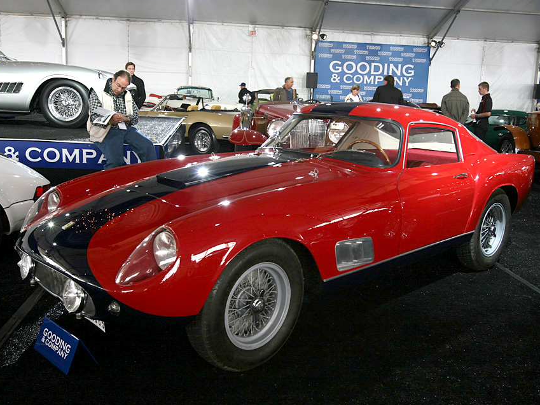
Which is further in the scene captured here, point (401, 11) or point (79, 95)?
point (401, 11)

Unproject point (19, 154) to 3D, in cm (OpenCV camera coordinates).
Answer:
(-266, -51, 466)

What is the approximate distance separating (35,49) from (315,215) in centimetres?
1681

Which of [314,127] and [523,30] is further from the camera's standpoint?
[523,30]

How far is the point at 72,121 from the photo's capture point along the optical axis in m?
5.83

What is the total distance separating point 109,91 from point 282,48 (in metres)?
13.0

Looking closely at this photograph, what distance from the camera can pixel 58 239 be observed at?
2137mm

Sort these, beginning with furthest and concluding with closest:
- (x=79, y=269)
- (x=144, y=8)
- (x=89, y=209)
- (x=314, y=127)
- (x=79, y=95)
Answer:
(x=144, y=8) > (x=79, y=95) > (x=314, y=127) > (x=89, y=209) > (x=79, y=269)

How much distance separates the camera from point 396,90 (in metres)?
8.04

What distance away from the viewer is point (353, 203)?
2361 millimetres

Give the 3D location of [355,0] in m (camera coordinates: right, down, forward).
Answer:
(2.86, -6.72, 14.47)

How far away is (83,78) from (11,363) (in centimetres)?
433

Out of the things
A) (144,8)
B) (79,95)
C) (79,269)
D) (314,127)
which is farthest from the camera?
(144,8)

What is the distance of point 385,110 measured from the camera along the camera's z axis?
3.02 metres

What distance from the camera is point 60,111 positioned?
576 centimetres

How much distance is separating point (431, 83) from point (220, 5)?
8862 millimetres

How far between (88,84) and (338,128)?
3.83 metres

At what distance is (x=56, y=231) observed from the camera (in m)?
2.21

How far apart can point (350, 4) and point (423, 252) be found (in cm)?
1398

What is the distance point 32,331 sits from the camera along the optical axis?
8.04 feet

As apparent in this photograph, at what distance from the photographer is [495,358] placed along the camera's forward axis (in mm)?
2286

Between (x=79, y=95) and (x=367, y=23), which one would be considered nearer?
(x=79, y=95)

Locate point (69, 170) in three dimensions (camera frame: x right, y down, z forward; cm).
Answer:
(-226, -36, 494)
